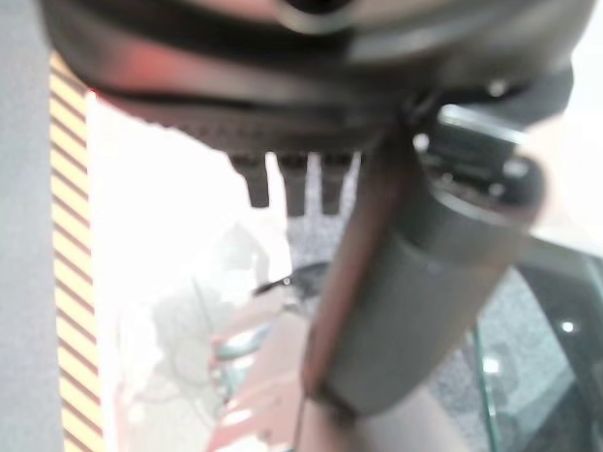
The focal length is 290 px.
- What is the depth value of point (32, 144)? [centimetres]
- About 62.0 cm.
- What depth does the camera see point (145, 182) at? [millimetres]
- 623 mm.
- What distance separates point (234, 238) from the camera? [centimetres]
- Maybe 61.5 cm.
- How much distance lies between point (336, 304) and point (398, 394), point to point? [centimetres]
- roughly 3.4 cm
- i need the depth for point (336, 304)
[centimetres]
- Maybe 7.2 cm.
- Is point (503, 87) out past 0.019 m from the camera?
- Yes
